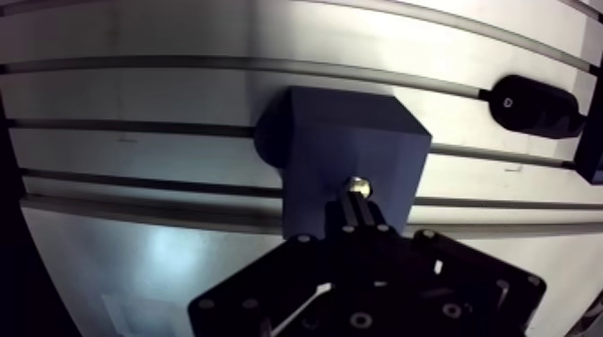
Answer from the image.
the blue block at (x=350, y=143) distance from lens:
17.3 cm.
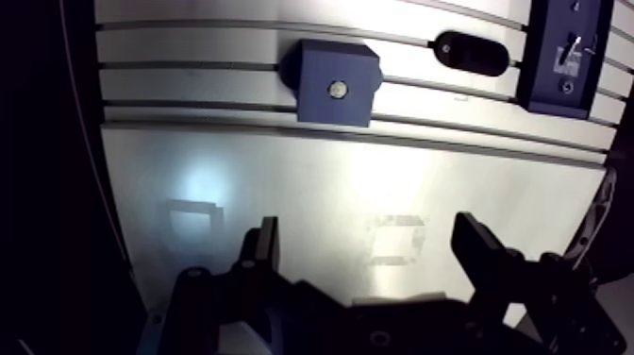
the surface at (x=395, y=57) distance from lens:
39.4 cm.
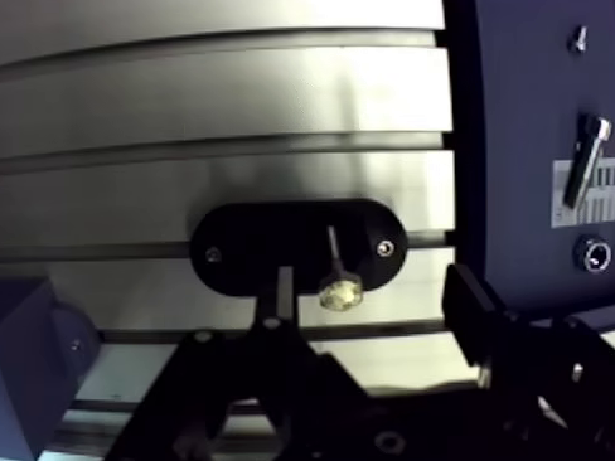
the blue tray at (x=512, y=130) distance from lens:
21.8 cm.
